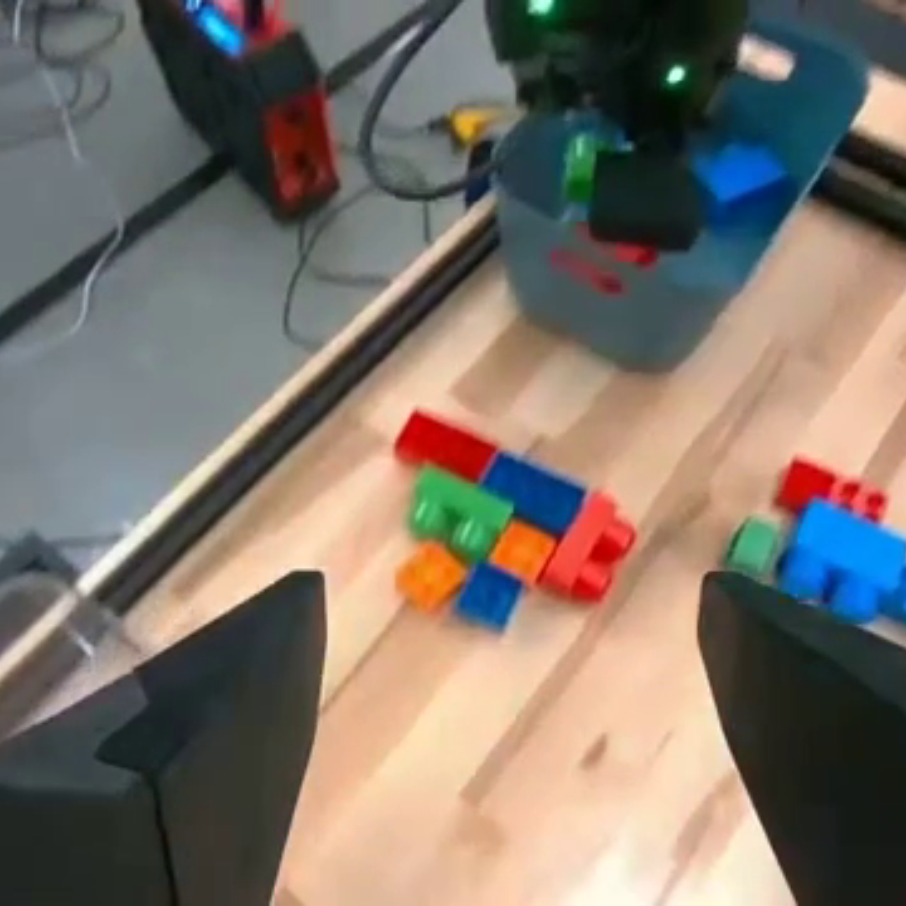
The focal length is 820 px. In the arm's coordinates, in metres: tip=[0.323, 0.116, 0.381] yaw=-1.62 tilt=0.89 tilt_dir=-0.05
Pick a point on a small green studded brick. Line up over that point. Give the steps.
Small green studded brick: pixel (751, 552)
Going straight down, the gripper lands at: (462, 864)
Gap right in the image: about 0.178 m
Gap up in the image: about 0.168 m
Image right, in the arm's axes = (cos(yaw), sin(yaw)) = (cos(-1.62), sin(-1.62)) = (-0.049, -0.999)
Image up, in the arm's axes = (-sin(yaw), cos(yaw)) = (0.999, -0.049)
Move = gap right * image right + gap up * image up = 0.178 * (-0.049, -0.999) + 0.168 * (0.999, -0.049) = (0.159, -0.186) m
New position = tip + move = (0.323, 0.116) + (0.159, -0.186) = (0.482, -0.070) m
Distance to move = sqrt(0.159^2 + (-0.186)^2) = 0.245 m
Lined up to begin with (within 0.02 m)? 0.245 >= 0.02, so no
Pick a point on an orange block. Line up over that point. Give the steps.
Orange block: pixel (431, 575)
Going straight down, the gripper lands at: (462, 864)
Gap right in the image: about -0.017 m
Gap up in the image: about 0.158 m
Image right, in the arm's axes = (cos(yaw), sin(yaw)) = (cos(-1.62), sin(-1.62)) = (-0.049, -0.999)
Image up, in the arm's axes = (-sin(yaw), cos(yaw)) = (0.999, -0.049)
Move = gap right * image right + gap up * image up = -0.017 * (-0.049, -0.999) + 0.158 * (0.999, -0.049) = (0.159, 0.009) m
New position = tip + move = (0.323, 0.116) + (0.159, 0.009) = (0.482, 0.125) m
Distance to move = sqrt(0.159^2 + 0.009^2) = 0.159 m
Lined up to begin with (within 0.02 m)? 0.159 >= 0.02, so no
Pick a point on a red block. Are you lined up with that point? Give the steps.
Red block: pixel (431, 441)
Going straight down, the gripper lands at: (462, 864)
Gap right in the image: about -0.017 m
Gap up in the image: about 0.251 m
Image right, in the arm's axes = (cos(yaw), sin(yaw)) = (cos(-1.62), sin(-1.62)) = (-0.049, -0.999)
Image up, in the arm's axes = (-sin(yaw), cos(yaw)) = (0.999, -0.049)
Move = gap right * image right + gap up * image up = -0.017 * (-0.049, -0.999) + 0.251 * (0.999, -0.049) = (0.252, 0.005) m
New position = tip + move = (0.323, 0.116) + (0.252, 0.005) = (0.575, 0.121) m
Distance to move = sqrt(0.252^2 + 0.005^2) = 0.252 m
Lined up (within 0.02 m)? 0.252 >= 0.02, so no
